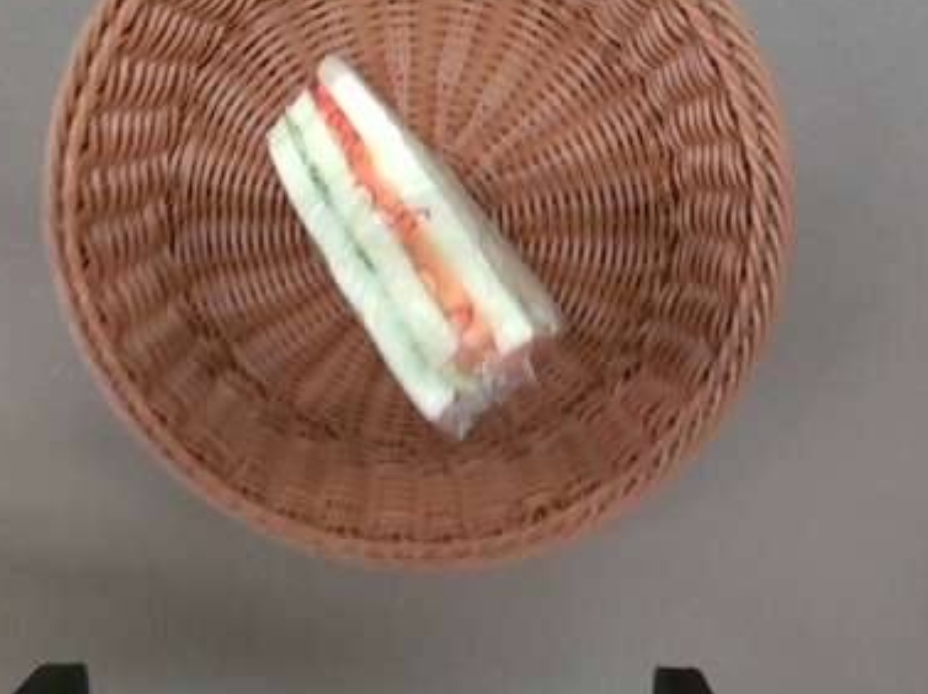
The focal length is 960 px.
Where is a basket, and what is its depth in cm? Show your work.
Position in the image: (624, 92)
Edge pixels: (48, 195), (788, 195)
Apparent size = 788 - 48 = 740 px
Real size ≈ 28.7 cm
Distance = focal length * real size / apparent size = 960 * 28.7 / 740 = 37.2 cm
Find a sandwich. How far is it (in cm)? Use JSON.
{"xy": [407, 252], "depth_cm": 33.2}
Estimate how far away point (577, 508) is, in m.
0.413
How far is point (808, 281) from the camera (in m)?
0.433
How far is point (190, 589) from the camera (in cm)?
50.0
